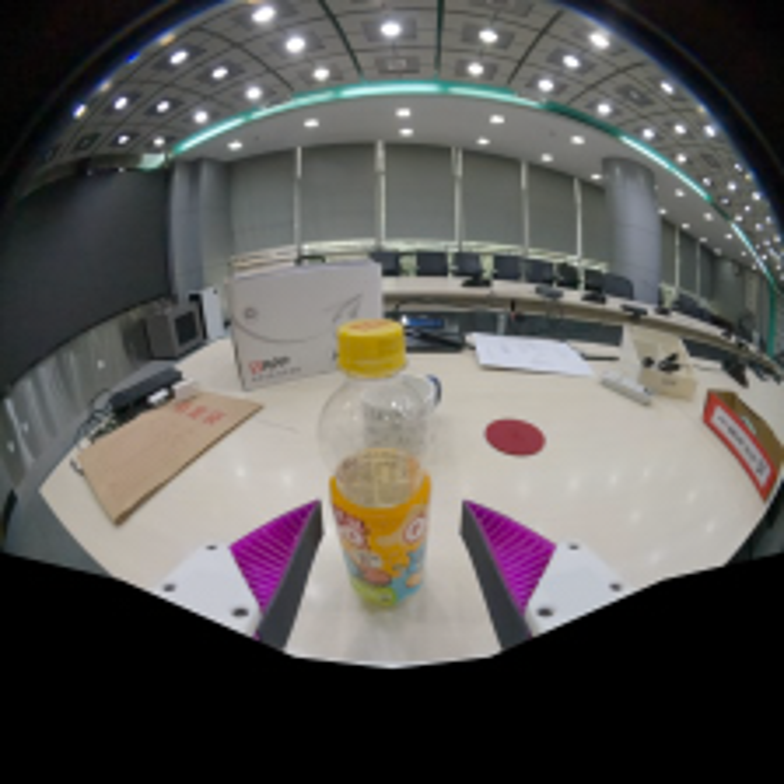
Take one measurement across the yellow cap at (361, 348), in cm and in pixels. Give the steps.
Physical span ≈ 2.8 cm
Edges: (337, 348), (404, 348)
Apparent span = 404 - 337 = 67 px
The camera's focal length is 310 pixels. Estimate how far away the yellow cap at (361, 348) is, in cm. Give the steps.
Depth = focal length * physical span / apparent span = 310 * 2.8 / 67 = 13.0 cm
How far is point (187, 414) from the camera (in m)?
0.473
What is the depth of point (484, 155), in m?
4.095
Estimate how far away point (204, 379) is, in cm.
63.3
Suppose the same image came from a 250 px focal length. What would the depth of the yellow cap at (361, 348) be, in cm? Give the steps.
Depth = focal length * physical span / apparent span = 250 * 2.8 / 67 = 10.4 cm
